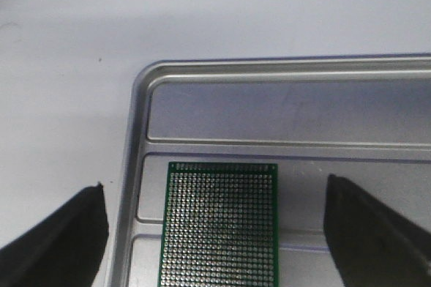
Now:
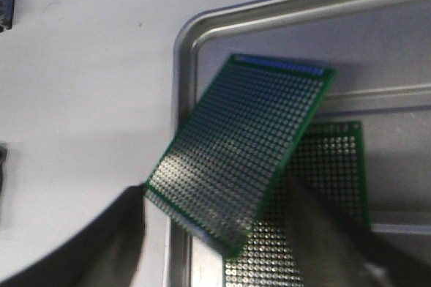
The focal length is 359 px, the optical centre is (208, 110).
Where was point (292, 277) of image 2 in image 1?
[216, 286]
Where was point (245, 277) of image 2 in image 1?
[177, 286]
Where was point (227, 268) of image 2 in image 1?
[162, 279]
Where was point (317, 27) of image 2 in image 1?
[251, 88]
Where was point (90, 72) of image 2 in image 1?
[43, 95]
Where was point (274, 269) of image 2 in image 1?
[202, 280]
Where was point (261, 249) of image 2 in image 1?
[193, 262]
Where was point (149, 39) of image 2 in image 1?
[108, 74]
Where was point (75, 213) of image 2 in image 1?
[13, 228]
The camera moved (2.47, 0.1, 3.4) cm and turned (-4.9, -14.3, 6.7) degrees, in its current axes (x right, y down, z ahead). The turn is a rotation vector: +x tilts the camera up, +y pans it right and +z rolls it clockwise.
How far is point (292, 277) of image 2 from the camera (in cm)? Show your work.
In image 1: (216, 286)
Lens distortion: small
Corrected for the turn = (216, 286) rotated by (4.9, 14.3, -6.7) degrees = (325, 249)
Disparity in x = 325 - 292 = 33 px
Pixels from centre = 325 - 208 = 117 px
Depth = (focal length * move right - pixels from centre * move ahead) / disparity = (359 * 2.47 - 117 * 3.4) / 33 = (886.73 - 397.8) / 33 = 488.93 / 33 = 14.8 cm
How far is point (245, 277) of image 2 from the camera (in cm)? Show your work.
In image 1: (177, 286)
Lens distortion: small
Corrected for the turn = (177, 286) rotated by (4.9, 14.3, -6.7) degrees = (285, 249)
Disparity in x = 285 - 245 = 40 px
Pixels from centre = 285 - 208 = 77 px
Depth = (focal length * move right - pixels from centre * move ahead) / disparity = (359 * 2.47 - 77 * 3.4) / 40 = (886.73 - 261.8) / 40 = 624.93 / 40 = 15.6 cm
